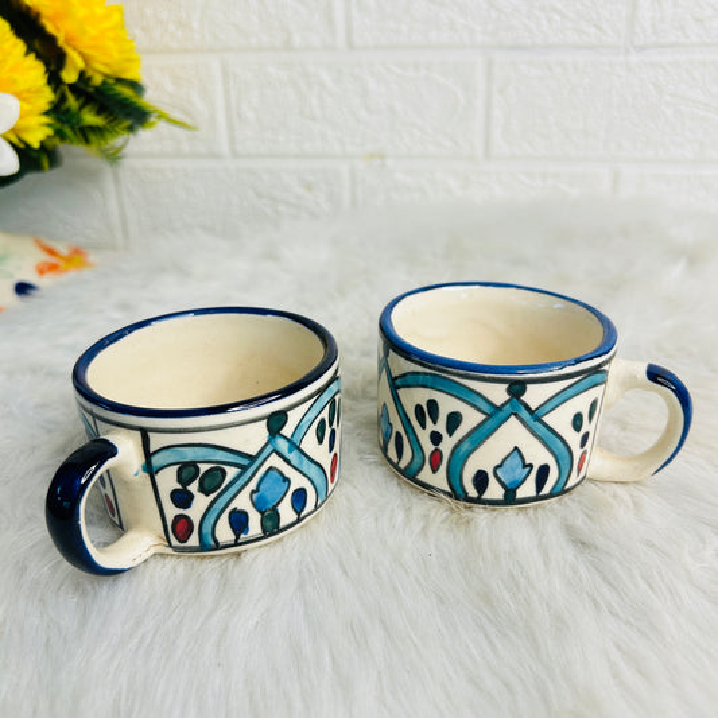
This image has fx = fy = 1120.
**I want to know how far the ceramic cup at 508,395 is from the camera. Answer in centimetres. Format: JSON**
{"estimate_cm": 37.3}

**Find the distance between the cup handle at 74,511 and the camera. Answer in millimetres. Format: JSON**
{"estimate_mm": 330}

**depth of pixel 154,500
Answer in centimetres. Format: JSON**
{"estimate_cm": 35.9}

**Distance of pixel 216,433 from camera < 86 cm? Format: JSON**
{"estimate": true}

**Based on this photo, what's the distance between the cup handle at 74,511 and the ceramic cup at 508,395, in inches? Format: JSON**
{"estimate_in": 5.7}

